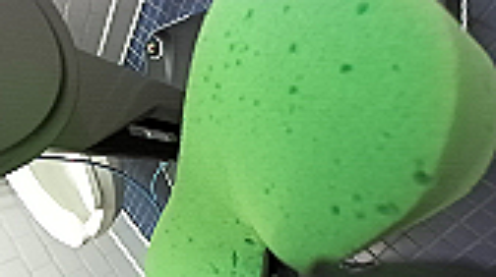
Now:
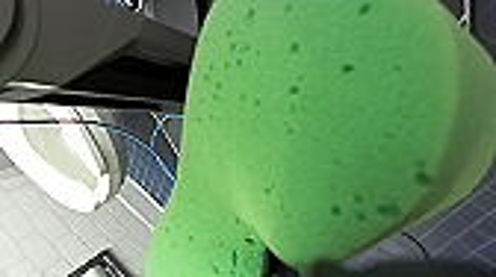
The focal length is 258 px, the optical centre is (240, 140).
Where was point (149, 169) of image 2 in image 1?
[143, 205]
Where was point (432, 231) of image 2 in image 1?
out of view
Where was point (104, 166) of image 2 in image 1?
[100, 202]
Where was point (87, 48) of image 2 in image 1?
[110, 118]
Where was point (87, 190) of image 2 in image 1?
[78, 222]
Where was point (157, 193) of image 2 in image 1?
[148, 227]
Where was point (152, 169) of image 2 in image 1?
[146, 205]
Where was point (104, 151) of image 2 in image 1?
[104, 189]
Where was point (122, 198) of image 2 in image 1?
[112, 234]
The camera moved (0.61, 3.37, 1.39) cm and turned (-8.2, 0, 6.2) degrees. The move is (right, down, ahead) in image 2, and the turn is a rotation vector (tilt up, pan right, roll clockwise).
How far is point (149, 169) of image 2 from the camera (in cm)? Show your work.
Same point in image 1: (143, 205)
Lens distortion: small
Without the rotation = (143, 205) rotated by (8.2, 0, -6.2) degrees = (151, 177)
Parallax in y = 177 - 169 = 8 px, too small to triangulate
Depth by eye: about 116.0 cm
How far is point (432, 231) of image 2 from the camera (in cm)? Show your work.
Same point in image 1: out of view, so can't triangulate
Depth by eye: about 54.9 cm
